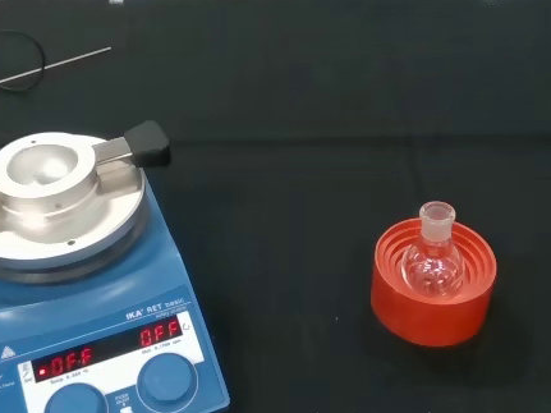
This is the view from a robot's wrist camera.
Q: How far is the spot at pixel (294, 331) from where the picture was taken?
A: 62.8cm
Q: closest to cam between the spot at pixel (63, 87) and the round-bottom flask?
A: the round-bottom flask
